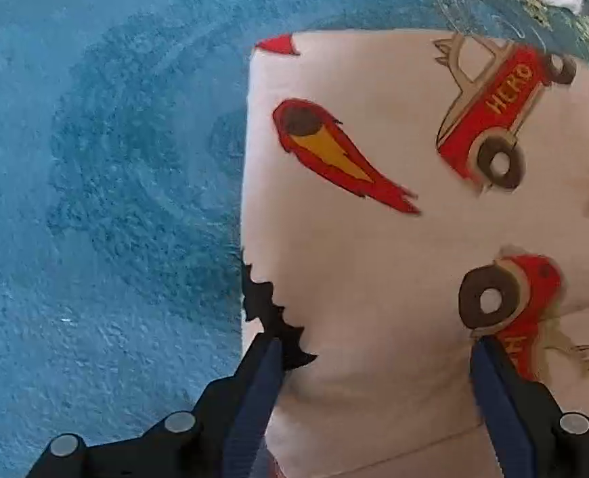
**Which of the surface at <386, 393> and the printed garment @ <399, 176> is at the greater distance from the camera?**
printed garment @ <399, 176>

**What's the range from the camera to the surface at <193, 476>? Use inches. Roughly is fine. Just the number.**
3

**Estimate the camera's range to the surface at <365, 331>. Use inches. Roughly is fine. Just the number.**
5

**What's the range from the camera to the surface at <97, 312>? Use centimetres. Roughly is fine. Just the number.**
13

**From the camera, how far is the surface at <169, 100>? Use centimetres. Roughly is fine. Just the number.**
17

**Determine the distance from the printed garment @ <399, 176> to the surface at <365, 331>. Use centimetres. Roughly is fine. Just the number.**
6

